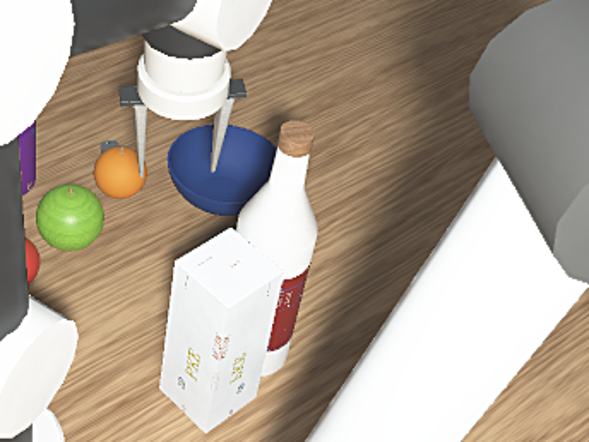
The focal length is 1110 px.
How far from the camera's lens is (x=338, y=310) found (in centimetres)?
123.4

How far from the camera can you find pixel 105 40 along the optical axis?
2.515 ft

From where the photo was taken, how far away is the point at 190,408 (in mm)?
1089

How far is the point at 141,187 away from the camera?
1288mm

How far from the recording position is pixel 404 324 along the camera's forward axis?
2.014ft

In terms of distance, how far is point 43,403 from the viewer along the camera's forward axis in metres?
0.92

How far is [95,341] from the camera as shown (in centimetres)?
114.7
